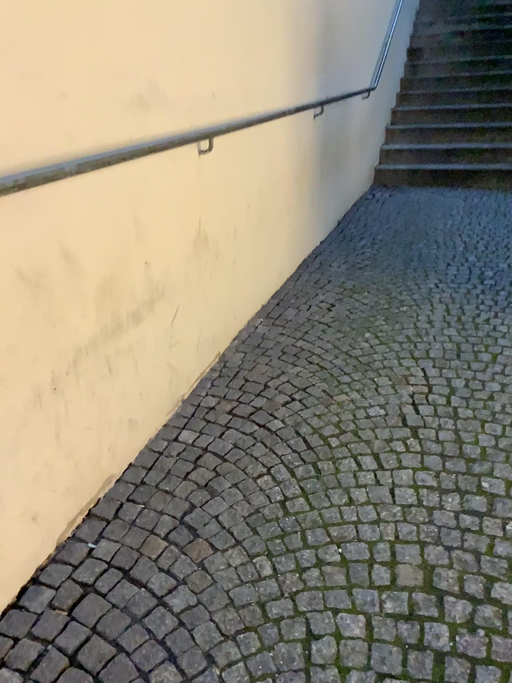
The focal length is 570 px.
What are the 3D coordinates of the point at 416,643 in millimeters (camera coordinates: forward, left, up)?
(1149, -327, -628)

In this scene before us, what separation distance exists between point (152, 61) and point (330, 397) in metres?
1.22

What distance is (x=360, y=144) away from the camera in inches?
191

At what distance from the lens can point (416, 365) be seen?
87.4 inches

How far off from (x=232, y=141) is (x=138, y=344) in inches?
39.9

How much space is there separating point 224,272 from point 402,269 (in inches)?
53.8

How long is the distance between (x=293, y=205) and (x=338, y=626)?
235 centimetres

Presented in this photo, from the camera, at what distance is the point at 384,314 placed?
8.78 feet

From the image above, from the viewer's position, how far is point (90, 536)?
1.42 meters

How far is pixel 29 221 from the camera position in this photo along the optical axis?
1.21 m

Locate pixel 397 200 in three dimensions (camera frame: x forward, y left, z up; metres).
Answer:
(4.81, -1.21, 1.14)

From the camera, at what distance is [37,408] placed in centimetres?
129

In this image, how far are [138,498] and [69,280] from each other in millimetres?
627

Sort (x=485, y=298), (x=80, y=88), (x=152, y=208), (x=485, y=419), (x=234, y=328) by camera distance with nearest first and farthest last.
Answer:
1. (x=80, y=88)
2. (x=152, y=208)
3. (x=485, y=419)
4. (x=234, y=328)
5. (x=485, y=298)

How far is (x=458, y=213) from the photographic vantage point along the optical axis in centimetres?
438

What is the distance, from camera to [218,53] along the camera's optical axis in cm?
204

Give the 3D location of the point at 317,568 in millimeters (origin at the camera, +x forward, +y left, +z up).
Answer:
(1323, -146, -548)

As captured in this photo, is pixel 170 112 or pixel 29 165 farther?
pixel 170 112

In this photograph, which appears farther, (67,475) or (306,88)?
(306,88)

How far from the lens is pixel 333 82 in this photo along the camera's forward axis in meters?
3.86

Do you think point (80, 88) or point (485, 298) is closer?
point (80, 88)

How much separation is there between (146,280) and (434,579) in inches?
44.0

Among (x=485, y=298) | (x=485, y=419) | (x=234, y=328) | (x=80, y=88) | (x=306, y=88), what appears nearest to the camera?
(x=80, y=88)
